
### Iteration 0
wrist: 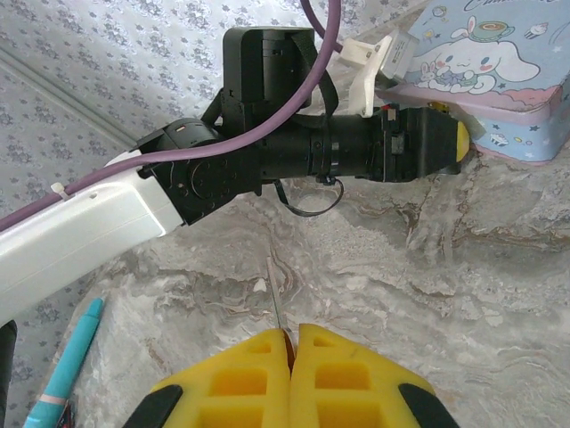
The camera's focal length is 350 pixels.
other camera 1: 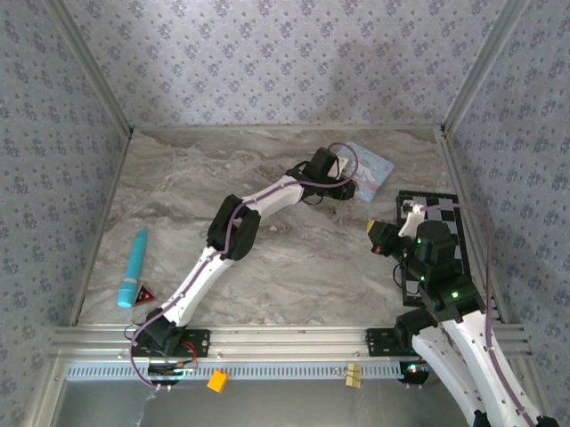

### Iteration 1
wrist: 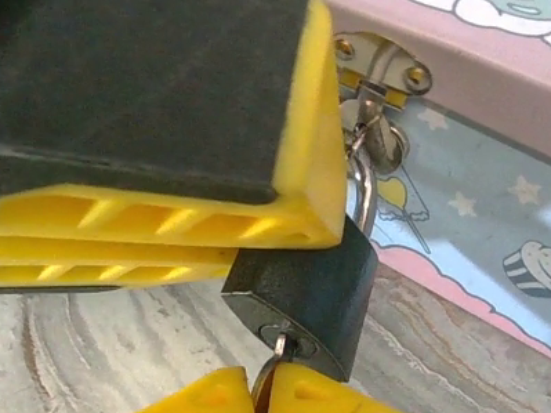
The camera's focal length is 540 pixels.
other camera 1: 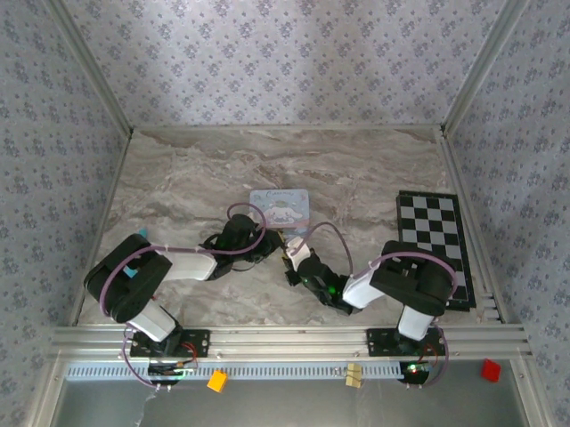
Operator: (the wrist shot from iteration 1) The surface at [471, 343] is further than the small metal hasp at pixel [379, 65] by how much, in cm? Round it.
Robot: roughly 3 centimeters
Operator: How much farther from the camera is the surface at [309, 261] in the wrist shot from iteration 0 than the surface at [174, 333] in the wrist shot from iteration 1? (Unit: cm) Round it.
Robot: 27 centimeters
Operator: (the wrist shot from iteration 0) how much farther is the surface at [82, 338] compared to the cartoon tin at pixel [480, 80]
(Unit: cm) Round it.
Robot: roughly 32 centimeters
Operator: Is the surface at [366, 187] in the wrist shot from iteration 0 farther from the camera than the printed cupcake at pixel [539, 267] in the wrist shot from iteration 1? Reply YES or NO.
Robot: YES
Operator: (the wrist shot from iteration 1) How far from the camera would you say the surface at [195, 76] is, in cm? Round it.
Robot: roughly 6 centimeters
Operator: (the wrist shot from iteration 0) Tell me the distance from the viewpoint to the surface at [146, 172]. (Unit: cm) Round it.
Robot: roughly 24 centimeters
